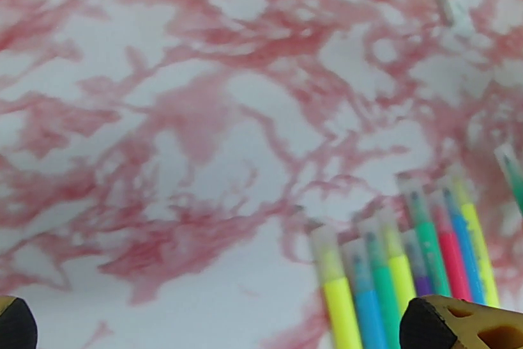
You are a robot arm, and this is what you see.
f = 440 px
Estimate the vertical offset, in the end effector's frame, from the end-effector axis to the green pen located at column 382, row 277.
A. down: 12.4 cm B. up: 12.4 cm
A.
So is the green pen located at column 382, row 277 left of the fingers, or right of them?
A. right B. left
A.
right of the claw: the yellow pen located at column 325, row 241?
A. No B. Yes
B.
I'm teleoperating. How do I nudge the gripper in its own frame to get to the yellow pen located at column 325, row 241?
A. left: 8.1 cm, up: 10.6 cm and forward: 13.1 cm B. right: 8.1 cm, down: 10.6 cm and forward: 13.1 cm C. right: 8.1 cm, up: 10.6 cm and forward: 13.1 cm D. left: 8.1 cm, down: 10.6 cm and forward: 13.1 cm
B.
